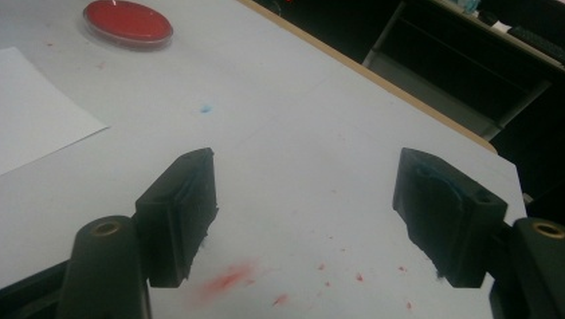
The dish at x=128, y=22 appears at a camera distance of 0.283m.
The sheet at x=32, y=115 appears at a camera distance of 0.187m.
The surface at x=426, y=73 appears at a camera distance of 1.552m.
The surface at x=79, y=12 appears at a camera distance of 0.290m.
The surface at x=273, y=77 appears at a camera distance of 0.338m.
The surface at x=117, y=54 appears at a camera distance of 0.265m.
